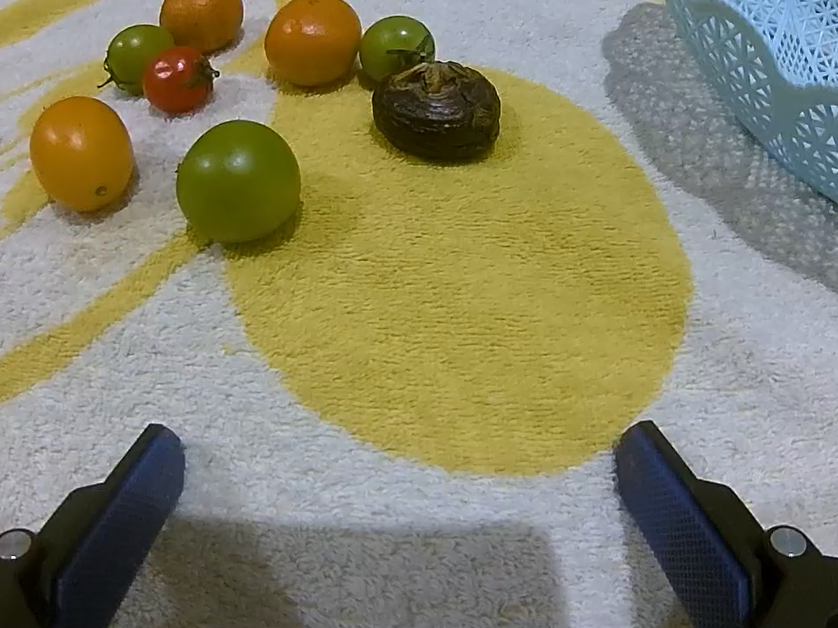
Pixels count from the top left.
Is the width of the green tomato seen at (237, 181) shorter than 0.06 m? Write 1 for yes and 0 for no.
1
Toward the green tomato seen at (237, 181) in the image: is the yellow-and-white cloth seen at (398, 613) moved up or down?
up
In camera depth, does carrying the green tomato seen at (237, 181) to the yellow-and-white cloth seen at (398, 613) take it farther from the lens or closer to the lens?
closer
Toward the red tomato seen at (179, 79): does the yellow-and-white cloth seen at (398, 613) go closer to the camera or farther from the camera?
farther
